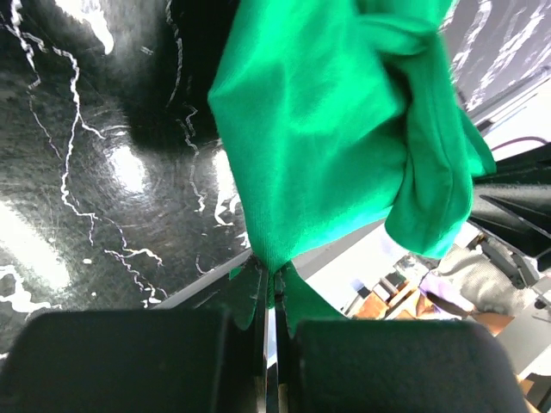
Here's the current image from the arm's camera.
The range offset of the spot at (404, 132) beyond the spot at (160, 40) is 0.069 m.
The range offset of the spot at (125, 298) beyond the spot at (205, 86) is 0.068 m.
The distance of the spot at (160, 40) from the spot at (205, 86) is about 0.027 m.
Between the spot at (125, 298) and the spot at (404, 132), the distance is 0.189 m.
